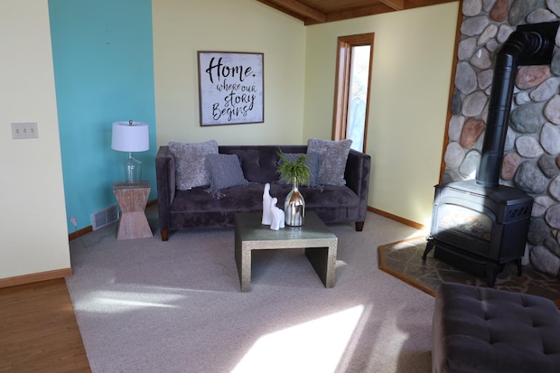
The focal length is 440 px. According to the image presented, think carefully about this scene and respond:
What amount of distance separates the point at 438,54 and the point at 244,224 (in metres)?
2.59

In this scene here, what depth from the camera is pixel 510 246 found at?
339cm

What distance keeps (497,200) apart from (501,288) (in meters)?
0.69

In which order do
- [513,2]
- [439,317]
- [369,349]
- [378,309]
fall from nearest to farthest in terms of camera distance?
1. [439,317]
2. [369,349]
3. [378,309]
4. [513,2]

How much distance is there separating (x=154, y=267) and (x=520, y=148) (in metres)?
3.20

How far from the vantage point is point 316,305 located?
10.1 feet

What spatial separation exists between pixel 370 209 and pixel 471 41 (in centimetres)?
217

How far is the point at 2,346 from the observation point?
252 centimetres

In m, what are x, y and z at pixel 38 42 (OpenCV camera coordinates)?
(-1.63, -0.97, 2.98)

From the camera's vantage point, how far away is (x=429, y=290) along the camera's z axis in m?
3.31

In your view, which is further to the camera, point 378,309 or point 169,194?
point 169,194

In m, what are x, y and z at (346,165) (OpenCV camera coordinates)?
(0.71, -0.22, 4.76)

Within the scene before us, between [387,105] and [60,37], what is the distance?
132 inches

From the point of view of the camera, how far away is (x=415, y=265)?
148 inches

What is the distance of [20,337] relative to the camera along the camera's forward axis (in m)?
2.61

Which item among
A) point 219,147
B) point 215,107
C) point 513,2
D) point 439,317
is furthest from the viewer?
point 215,107

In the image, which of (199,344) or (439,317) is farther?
(199,344)

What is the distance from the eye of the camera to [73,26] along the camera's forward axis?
13.2 feet

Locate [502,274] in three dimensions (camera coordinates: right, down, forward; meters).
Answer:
(1.82, 0.72, 3.62)

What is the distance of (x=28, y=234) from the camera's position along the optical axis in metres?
3.24

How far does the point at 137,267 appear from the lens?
359cm

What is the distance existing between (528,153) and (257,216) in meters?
2.30

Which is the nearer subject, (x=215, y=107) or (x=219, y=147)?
(x=219, y=147)
